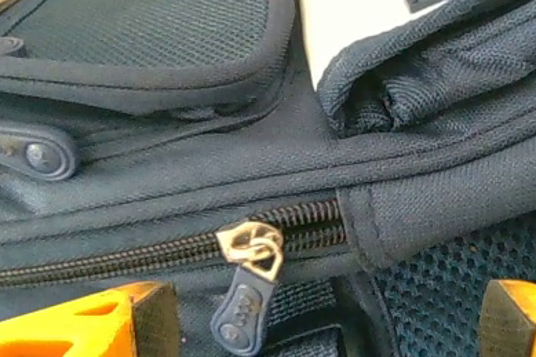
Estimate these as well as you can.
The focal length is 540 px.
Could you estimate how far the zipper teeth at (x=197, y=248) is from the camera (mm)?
~123 millimeters.

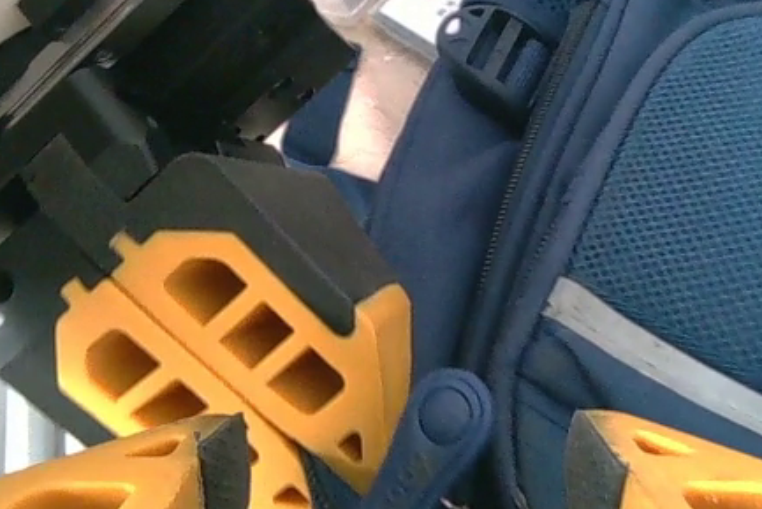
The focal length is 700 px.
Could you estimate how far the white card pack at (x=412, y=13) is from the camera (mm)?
~303 millimeters.

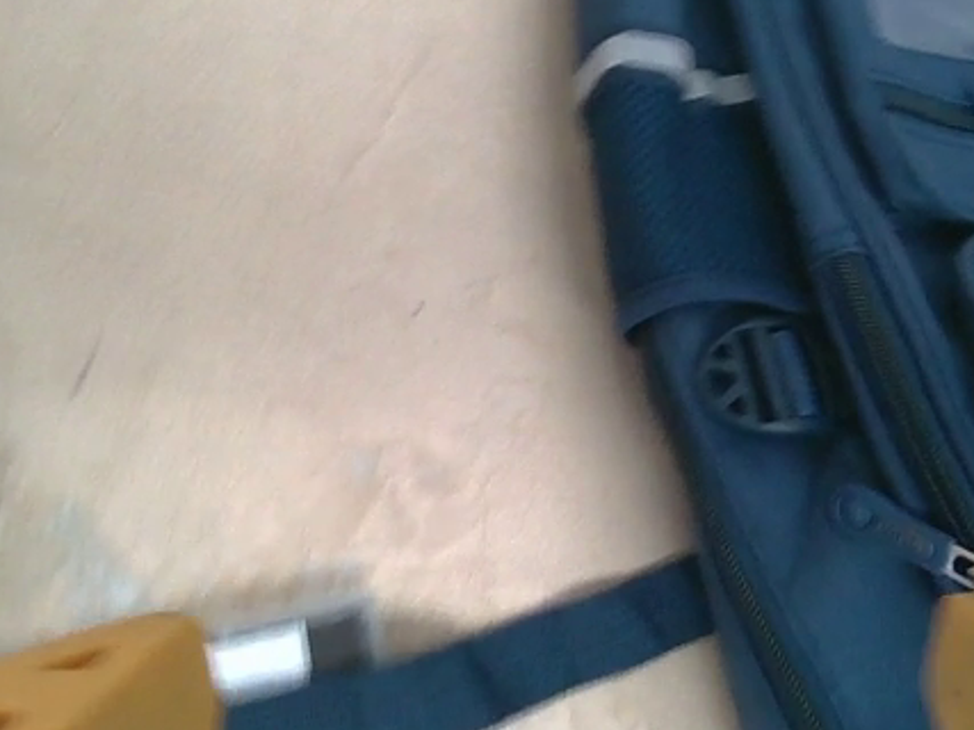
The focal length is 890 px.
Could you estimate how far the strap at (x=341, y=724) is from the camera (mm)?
~208 millimeters.

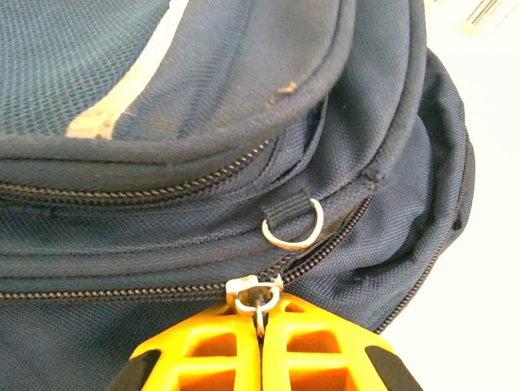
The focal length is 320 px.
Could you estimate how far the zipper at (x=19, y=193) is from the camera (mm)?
~76 millimeters.

